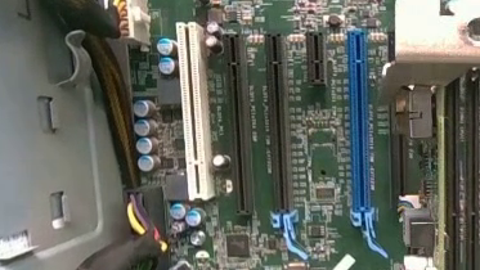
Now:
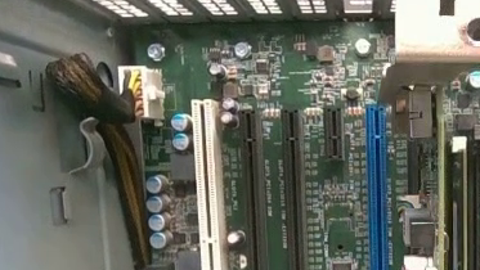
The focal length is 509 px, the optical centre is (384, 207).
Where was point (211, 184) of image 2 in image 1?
[197, 106]
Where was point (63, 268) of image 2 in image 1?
[52, 175]
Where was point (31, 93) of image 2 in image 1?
out of view
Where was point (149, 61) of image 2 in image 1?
out of view
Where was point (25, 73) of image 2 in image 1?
out of view
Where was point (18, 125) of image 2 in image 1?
[4, 27]
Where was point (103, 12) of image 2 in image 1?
out of view
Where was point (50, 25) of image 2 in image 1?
out of view
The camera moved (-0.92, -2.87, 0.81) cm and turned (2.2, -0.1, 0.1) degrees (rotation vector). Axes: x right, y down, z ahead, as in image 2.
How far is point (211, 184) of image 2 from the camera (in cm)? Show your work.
Match in image 1: (197, 106)
Lens distortion: small
With the camera's turn undone = (197, 106) rotated by (-2.2, 0.1, -0.1) degrees = (199, 127)
Parallax in y = 127 − 184 = -57 px
Pixels from centre = 127 − 207 = -80 px
Depth = (focal length × move down − pixels from centre × move ahead) ÷ parallax = (509 × (-2.87) − (-80) × 0.81) ÷ (-57) = (-1460.83 − (-64.8)) ÷ (-57) = -1396.03 ÷ (-57) = 24.5 cm
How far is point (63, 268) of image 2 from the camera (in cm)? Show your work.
Match in image 1: (52, 175)
Lens distortion: small
With the camera's turn undone = (52, 175) rotated by (-2.2, 0.1, -0.1) degrees = (54, 195)
Parallax in y = 195 − 268 = -73 px
Pixels from centre = 195 − 207 = -12 px
Depth = (focal length × move down − pixels from centre × move ahead) ÷ parallax = (509 × (-2.87) − (-12) × 0.81) ÷ (-73) = (-1460.83 − (-9.72)) ÷ (-73) = -1451.11 ÷ (-73) = 19.9 cm
